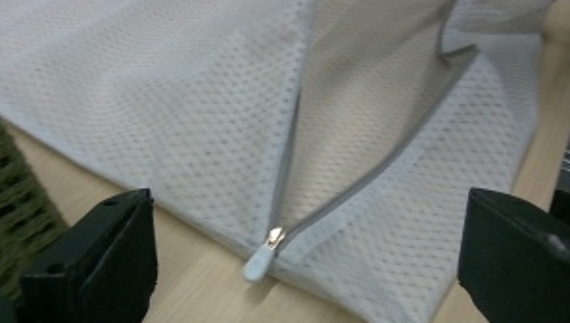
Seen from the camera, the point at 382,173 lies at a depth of 252 millimeters.
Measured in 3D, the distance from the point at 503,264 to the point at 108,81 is 287 millimeters.
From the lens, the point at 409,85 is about 316 millimeters away.
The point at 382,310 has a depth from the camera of 192 millimeters.
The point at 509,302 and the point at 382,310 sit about 120 millimeters from each other.
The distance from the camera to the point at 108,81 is 299 millimeters.
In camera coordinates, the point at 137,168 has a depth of 244 millimeters.
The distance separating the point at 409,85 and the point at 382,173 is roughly 97 millimeters.
